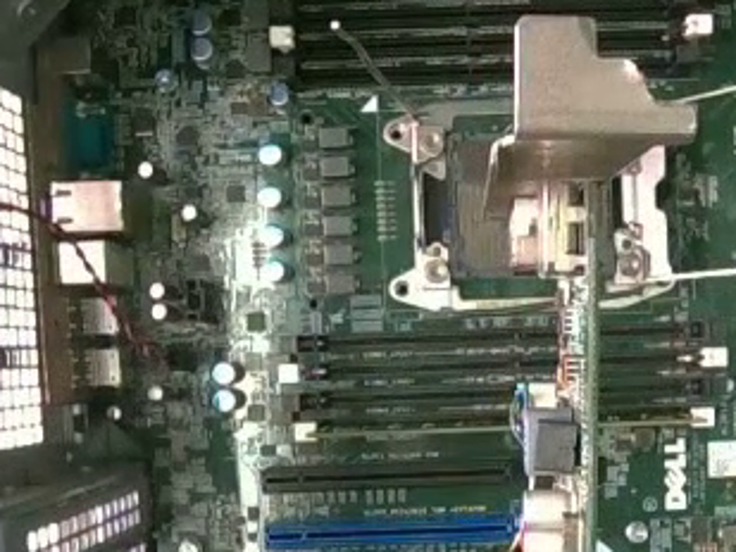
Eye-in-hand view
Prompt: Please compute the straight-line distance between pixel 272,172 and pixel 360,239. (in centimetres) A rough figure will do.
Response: 4 centimetres

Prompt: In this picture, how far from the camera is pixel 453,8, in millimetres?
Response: 348 millimetres

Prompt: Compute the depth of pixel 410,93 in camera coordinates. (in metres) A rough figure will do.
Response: 0.35 metres

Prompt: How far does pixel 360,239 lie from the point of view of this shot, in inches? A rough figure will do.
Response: 14 inches

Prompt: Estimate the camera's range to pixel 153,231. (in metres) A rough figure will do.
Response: 0.36 metres

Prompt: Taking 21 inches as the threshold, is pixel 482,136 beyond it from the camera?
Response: no

